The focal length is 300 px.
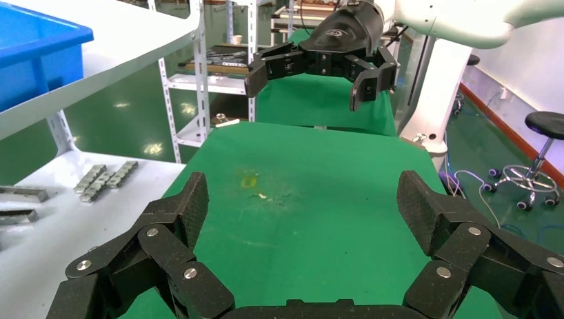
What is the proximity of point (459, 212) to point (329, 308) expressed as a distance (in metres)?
0.076

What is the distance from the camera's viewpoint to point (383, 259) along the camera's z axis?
0.503 m

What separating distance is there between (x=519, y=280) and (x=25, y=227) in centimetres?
85.2

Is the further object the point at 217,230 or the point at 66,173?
the point at 66,173

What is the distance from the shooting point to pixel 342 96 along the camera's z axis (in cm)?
132.9

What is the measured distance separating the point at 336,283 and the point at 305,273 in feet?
0.164

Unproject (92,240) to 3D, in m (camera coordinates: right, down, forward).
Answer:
(-0.401, 0.171, 0.628)

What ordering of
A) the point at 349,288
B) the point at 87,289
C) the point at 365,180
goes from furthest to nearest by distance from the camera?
the point at 365,180 → the point at 349,288 → the point at 87,289

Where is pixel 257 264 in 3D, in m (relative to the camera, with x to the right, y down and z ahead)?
(-0.039, 0.167, 0.474)

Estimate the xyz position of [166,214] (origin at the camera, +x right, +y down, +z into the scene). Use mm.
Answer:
(-46, 22, 119)

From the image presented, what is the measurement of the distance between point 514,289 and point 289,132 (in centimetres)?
76.6

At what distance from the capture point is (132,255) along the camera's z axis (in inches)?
3.99

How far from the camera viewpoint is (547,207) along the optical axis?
80.46 inches

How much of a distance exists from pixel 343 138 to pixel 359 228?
344 millimetres

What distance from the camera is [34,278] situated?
548mm

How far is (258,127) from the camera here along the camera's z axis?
86.7 cm

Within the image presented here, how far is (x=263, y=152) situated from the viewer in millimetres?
755

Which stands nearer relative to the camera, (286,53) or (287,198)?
(286,53)

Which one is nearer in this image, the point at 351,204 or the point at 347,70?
the point at 347,70

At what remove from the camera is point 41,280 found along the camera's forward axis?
547 mm

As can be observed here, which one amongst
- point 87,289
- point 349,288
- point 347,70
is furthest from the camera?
point 349,288

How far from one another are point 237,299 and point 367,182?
390mm

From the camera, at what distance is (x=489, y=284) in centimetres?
10.2
